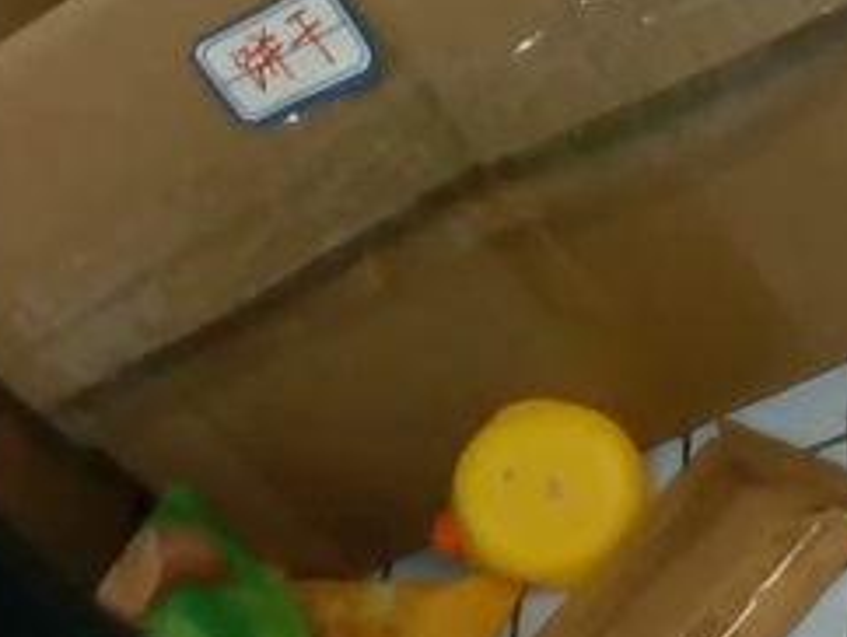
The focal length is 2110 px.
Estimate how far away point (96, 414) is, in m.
0.541
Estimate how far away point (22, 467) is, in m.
0.561
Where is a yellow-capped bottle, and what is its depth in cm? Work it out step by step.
Position in the image: (544, 484)
Endpoints: (470, 565), (614, 421)
Size in the image = sqrt((614 - 470)**2 + (565 - 421)**2) = 204 px
Physical size ~ 5.1 cm
Depth = focal length * physical size / size in the image = 2110 * 5.1 / 204 = 52.8 cm
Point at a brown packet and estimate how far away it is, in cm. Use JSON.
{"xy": [715, 575], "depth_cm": 47.9}
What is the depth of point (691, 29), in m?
0.434
